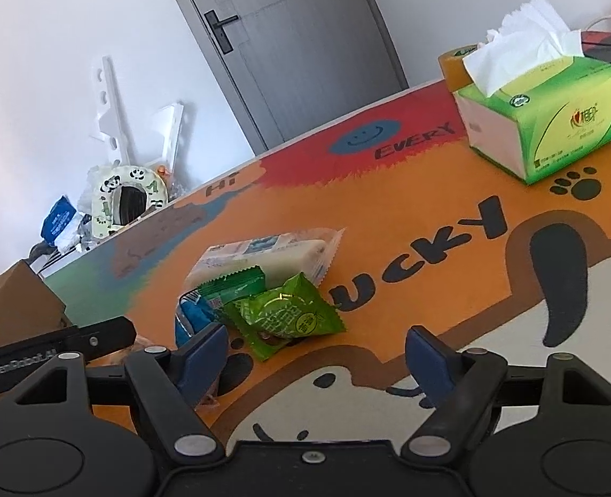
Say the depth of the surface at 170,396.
about 7.2 cm

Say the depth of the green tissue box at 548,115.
about 23.1 cm

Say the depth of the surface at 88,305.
about 44.1 cm

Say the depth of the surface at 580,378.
about 7.1 cm

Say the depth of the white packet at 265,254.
about 28.4 cm

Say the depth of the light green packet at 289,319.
about 22.6 cm

